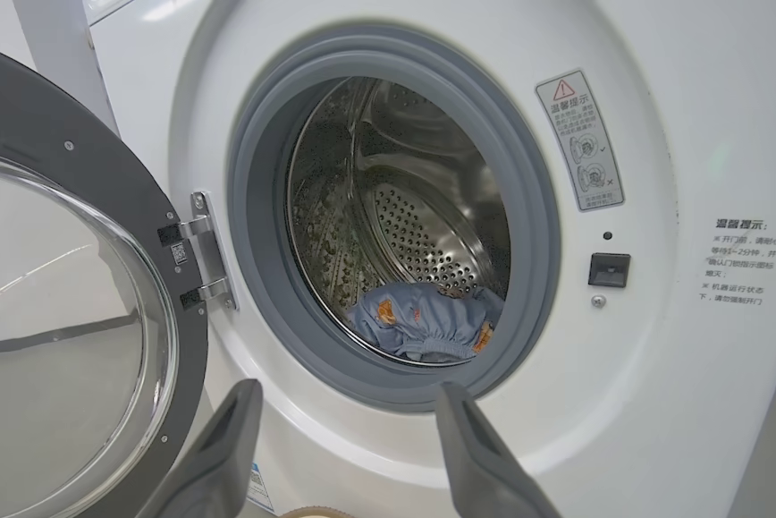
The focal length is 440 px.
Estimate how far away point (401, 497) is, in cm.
45.7
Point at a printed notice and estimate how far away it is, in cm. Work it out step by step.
Position in the image: (564, 92)
Edges: (559, 77), (606, 206)
Apparent size = √((606 - 559)² + (206 - 77)²) = 137 px
Actual size ≈ 7.9 cm
Depth = focal length × actual size / apparent size = 440 × 7.9 / 137 = 25.4 cm
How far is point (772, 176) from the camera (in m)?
0.198
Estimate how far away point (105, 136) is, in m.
0.398
